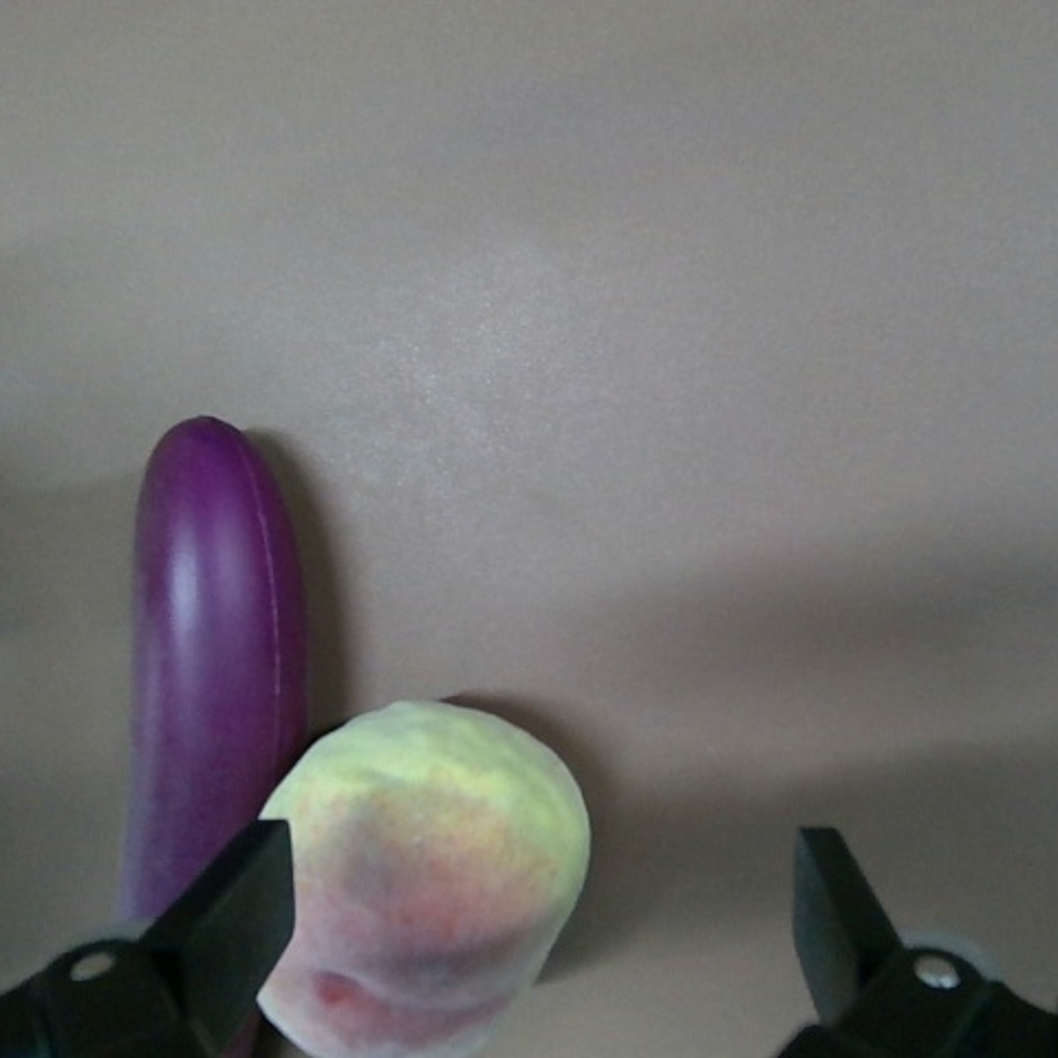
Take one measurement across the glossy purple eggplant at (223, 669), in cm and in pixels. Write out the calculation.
Physical size ≈ 3.8 cm
Edge pixels: (136, 666), (305, 673)
Size in pixels = √((305 - 136)² + (673 - 666)²) = 169 px
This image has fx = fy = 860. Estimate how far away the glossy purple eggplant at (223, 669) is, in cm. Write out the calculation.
Depth = focal length · physical size / size in pixels = 860 · 3.8 / 169 = 19.3 cm
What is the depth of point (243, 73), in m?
0.23
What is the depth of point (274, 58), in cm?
23.0
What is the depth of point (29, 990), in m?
0.10
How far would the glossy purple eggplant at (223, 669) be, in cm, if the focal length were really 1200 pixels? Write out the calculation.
Depth = focal length · physical size / size in pixels = 1200 · 3.8 / 169 = 27.0 cm
